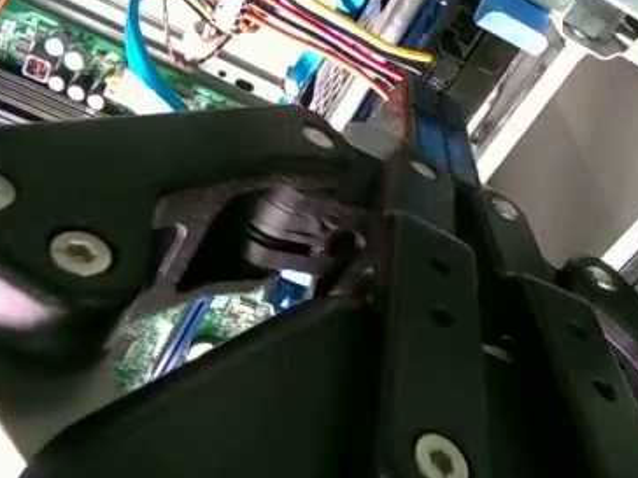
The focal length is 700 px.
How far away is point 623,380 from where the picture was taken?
88 mm

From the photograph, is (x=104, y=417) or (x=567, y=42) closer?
(x=104, y=417)

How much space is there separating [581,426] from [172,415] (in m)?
0.044

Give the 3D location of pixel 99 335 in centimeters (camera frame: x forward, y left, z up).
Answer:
(7.3, 2.2, -1.0)

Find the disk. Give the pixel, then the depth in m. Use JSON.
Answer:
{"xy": [426, 41], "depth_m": 0.162}

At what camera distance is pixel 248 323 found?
41.7 centimetres

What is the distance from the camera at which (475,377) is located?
0.078 meters

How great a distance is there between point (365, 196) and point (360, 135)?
0.066ft

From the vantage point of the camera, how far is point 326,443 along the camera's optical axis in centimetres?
7.2

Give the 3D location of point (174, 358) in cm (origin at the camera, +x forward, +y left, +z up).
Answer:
(43.2, 8.6, -7.0)

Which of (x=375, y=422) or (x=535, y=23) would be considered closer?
(x=375, y=422)

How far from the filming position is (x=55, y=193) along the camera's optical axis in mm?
78

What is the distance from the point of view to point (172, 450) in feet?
0.213

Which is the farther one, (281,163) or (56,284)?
(281,163)

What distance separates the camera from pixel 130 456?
6.3cm

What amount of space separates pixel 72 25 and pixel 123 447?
285mm

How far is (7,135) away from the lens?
82mm

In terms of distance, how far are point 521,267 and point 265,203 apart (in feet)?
0.140
